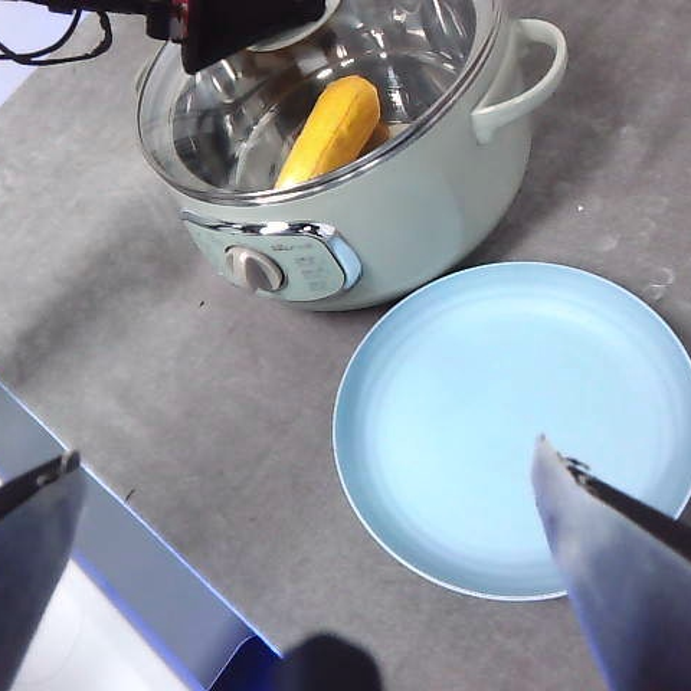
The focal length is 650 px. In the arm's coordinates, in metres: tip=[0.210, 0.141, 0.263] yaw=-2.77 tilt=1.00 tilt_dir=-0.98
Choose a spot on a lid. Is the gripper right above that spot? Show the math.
Lid: pixel (219, 128)
Going straight down, the gripper lands at: (472, 658)
Error right in the picture: about -0.128 m
Error up in the picture: about 0.348 m
Picture right, in the arm's axes = (cos(yaw), sin(yaw)) = (cos(-2.77), sin(-2.77)) = (-0.932, -0.363)
Picture up, in the arm's axes = (-sin(yaw), cos(yaw)) = (0.363, -0.932)
Move = error right * picture right + error up * picture up = -0.128 * (-0.932, -0.363) + 0.348 * (0.363, -0.932) = (0.246, -0.278) m
New position = tip + move = (0.210, 0.141) + (0.246, -0.278) = (0.456, -0.137) m
Distance to move = sqrt(0.246^2 + (-0.278)^2) = 0.371 m
Lined up (within 0.02 m)? 0.371 >= 0.02, so no
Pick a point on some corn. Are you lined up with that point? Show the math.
Corn: pixel (343, 118)
Going straight down, the gripper lands at: (472, 658)
Error right in the picture: about -0.033 m
Error up in the picture: about 0.323 m
Picture right, in the arm's axes = (cos(yaw), sin(yaw)) = (cos(-2.77), sin(-2.77)) = (-0.932, -0.363)
Picture up, in the arm's axes = (-sin(yaw), cos(yaw)) = (0.363, -0.932)
Move = error right * picture right + error up * picture up = -0.033 * (-0.932, -0.363) + 0.323 * (0.363, -0.932) = (0.148, -0.289) m
New position = tip + move = (0.210, 0.141) + (0.148, -0.289) = (0.358, -0.148) m
Distance to move = sqrt(0.148^2 + (-0.289)^2) = 0.325 m
Lined up (within 0.02 m)? 0.325 >= 0.02, so no
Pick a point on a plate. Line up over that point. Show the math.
Plate: pixel (497, 356)
Going straight down, the gripper lands at: (472, 658)
Error right in the picture: about 0.039 m
Error up in the picture: about 0.166 m
Picture right, in the arm's axes = (cos(yaw), sin(yaw)) = (cos(-2.77), sin(-2.77)) = (-0.932, -0.363)
Picture up, in the arm's axes = (-sin(yaw), cos(yaw)) = (0.363, -0.932)
Move = error right * picture right + error up * picture up = 0.039 * (-0.932, -0.363) + 0.166 * (0.363, -0.932) = (0.024, -0.169) m
New position = tip + move = (0.210, 0.141) + (0.024, -0.169) = (0.234, -0.028) m
Distance to move = sqrt(0.024^2 + (-0.169)^2) = 0.171 m
Lined up before moving (within 0.02 m)? 0.171 >= 0.02, so no
